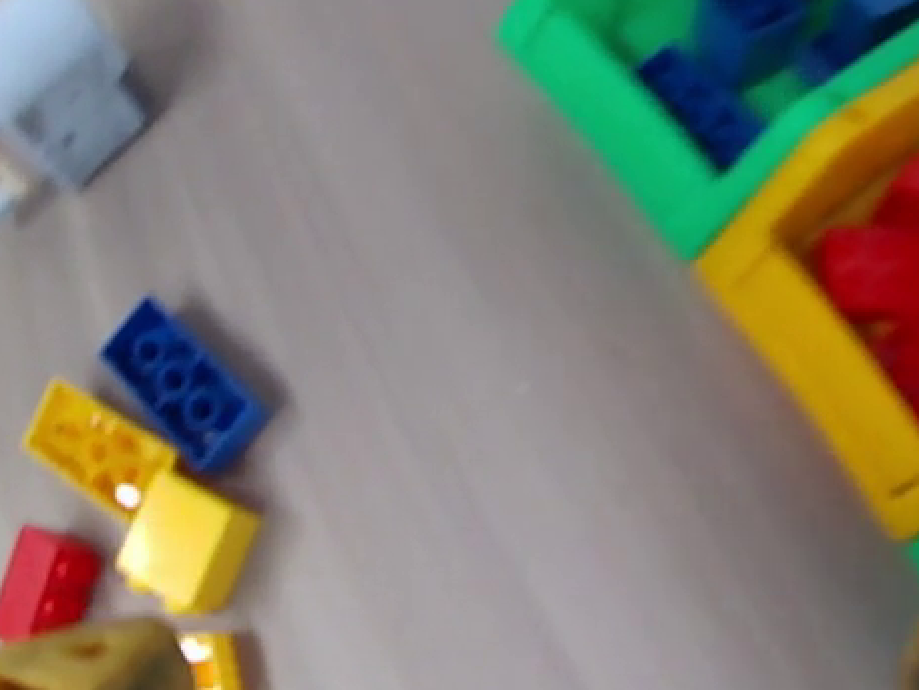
Question: Viewing the camera frame through a mirror by mistake, on which side of the gripper would the blue brick seen at <195, 400> seem to be, left or right?
A) right B) left
Answer: A)

Question: As the camera sees it, are both 'the gripper isn't right of the blue brick seen at <195, 400>' and 'the blue brick seen at <195, 400> isn't left of the gripper' true?
A) no B) yes
Answer: A)

